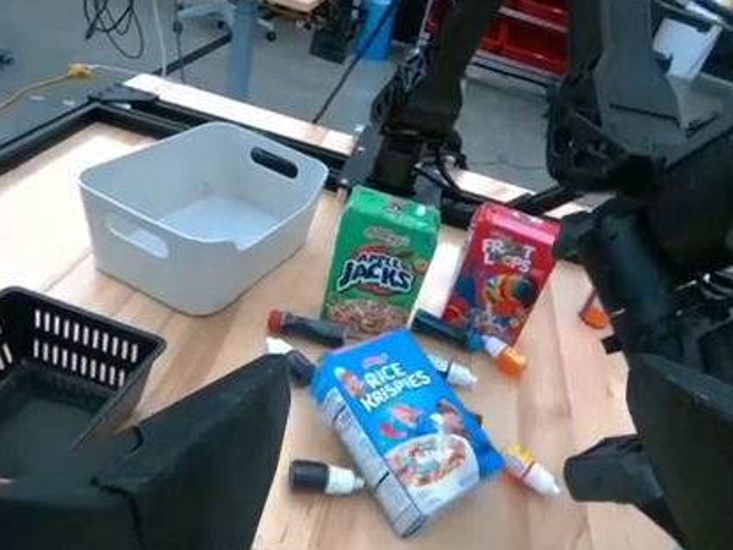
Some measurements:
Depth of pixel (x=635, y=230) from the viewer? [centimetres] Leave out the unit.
29.4
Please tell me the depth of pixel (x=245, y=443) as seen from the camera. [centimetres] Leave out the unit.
8.6
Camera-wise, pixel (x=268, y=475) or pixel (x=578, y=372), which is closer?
pixel (x=268, y=475)
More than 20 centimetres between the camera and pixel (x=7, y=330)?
Yes
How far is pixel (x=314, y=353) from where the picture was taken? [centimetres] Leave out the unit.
47.4
